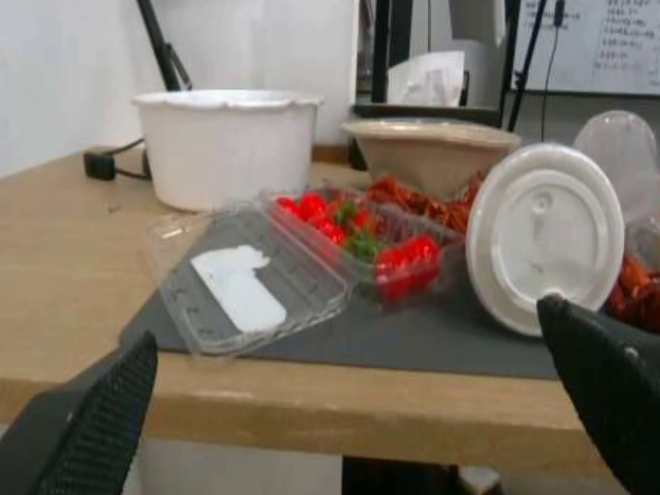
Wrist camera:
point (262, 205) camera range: 403 mm
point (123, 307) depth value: 298 mm
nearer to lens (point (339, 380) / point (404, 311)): point (339, 380)
